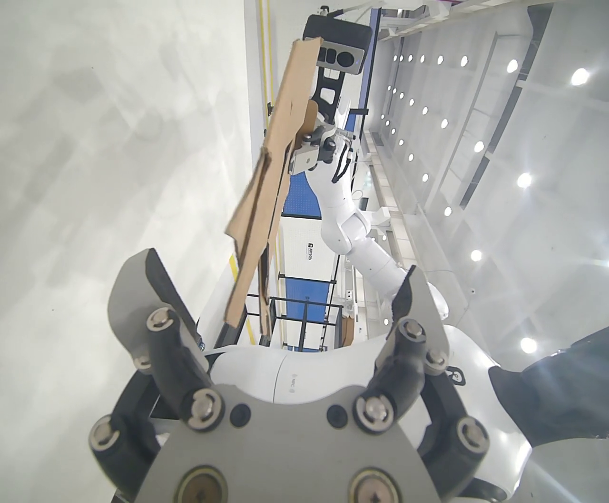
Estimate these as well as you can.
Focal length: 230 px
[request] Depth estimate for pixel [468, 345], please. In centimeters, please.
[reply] 42.7 cm
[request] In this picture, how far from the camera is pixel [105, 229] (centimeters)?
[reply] 22.1 cm
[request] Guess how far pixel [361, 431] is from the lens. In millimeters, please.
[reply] 53 mm
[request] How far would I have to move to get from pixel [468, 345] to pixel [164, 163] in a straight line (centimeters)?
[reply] 60.8 cm
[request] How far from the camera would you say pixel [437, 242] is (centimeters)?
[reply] 487.0 cm
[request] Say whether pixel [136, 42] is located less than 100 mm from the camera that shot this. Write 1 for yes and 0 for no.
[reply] 0
